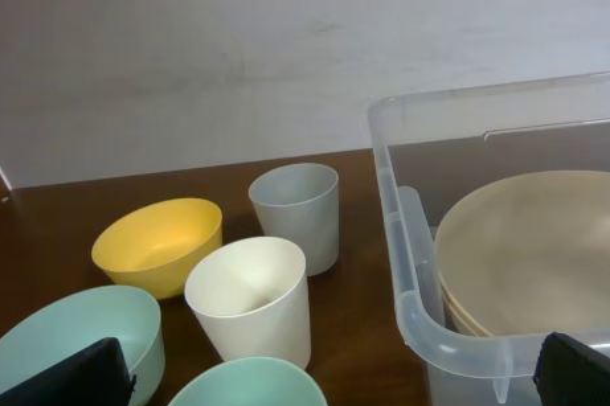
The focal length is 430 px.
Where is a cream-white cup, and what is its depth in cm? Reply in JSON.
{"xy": [246, 283], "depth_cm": 30.9}
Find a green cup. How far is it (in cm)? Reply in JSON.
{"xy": [252, 404], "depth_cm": 21.5}
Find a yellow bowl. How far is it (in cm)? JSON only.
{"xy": [148, 250], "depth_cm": 44.4}
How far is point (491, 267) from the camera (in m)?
0.320
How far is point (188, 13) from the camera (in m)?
0.540
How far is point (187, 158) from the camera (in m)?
0.634
